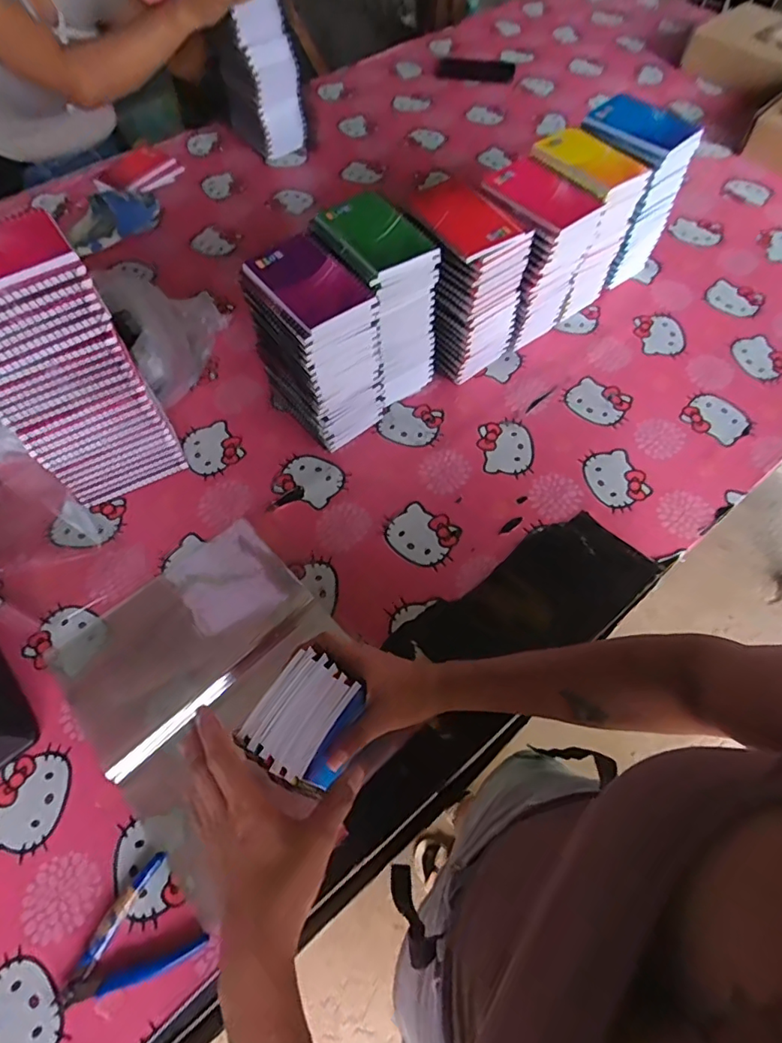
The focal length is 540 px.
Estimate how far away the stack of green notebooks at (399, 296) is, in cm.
67.1
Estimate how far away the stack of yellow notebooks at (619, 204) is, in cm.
75.0
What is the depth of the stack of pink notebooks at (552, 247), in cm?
71.7
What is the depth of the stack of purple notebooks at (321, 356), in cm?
63.9
